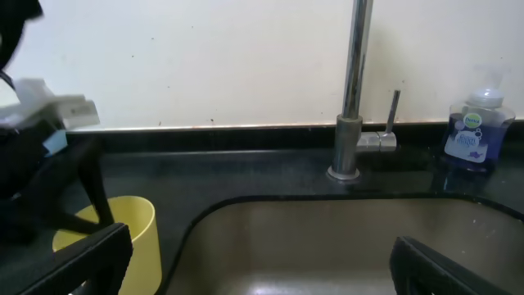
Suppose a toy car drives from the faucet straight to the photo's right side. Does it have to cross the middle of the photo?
no
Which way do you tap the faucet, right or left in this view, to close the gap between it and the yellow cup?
left
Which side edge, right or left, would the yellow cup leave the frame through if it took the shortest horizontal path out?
left
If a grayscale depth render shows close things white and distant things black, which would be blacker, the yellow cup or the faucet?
the faucet
